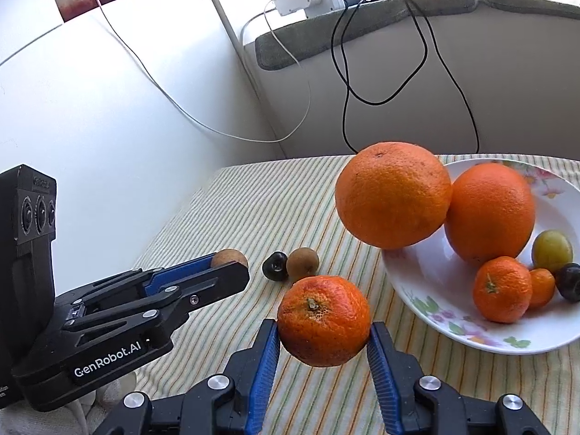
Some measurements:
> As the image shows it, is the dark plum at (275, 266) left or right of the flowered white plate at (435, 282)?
Left
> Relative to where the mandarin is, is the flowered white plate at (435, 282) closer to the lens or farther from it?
Farther
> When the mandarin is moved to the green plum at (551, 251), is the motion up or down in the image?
Up
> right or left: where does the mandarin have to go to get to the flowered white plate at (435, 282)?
Right
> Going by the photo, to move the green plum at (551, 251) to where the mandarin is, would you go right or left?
Left
